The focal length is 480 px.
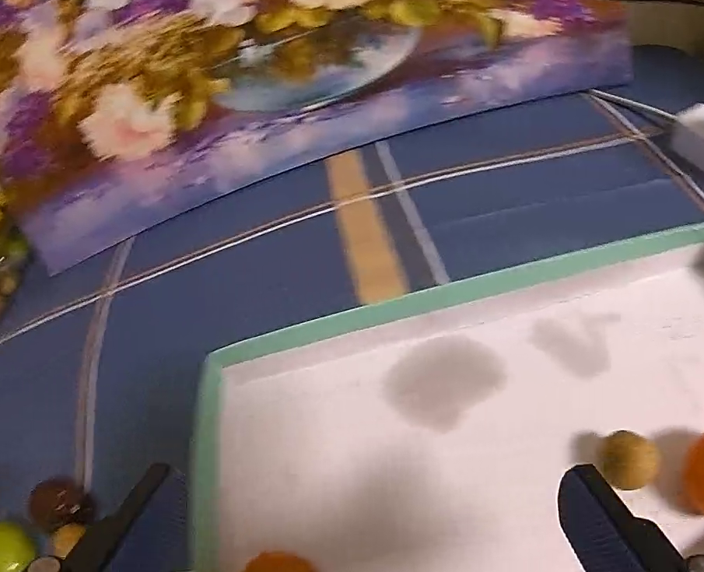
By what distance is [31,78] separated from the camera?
308 mm

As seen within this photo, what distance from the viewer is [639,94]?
13.95 inches

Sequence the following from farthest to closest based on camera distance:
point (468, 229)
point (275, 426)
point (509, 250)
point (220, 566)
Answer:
1. point (468, 229)
2. point (509, 250)
3. point (275, 426)
4. point (220, 566)

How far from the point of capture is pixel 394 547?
0.584 feet

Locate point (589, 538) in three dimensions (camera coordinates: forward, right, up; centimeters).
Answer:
(8.3, 5.1, -5.3)

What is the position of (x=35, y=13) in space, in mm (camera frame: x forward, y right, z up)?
(278, -257, 230)

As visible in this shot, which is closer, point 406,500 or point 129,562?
point 129,562

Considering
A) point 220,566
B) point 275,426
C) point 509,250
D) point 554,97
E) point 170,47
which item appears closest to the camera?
point 220,566

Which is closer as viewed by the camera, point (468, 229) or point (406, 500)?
point (406, 500)

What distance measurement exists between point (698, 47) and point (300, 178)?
1.644ft

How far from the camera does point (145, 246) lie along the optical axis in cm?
38.2

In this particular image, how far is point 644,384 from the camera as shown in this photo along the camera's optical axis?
192 millimetres

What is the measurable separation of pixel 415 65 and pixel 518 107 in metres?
0.10

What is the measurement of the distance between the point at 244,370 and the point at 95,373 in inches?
5.32

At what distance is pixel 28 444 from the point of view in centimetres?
27.4

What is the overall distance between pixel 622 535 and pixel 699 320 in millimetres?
190

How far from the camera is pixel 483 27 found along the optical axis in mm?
336

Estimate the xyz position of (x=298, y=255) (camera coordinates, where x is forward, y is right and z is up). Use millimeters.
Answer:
(312, -35, 20)

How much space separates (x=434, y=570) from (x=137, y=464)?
0.574 ft

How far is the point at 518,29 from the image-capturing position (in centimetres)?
33.8

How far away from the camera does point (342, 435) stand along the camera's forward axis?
0.721 feet

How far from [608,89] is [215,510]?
17.60 inches

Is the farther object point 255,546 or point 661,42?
point 661,42
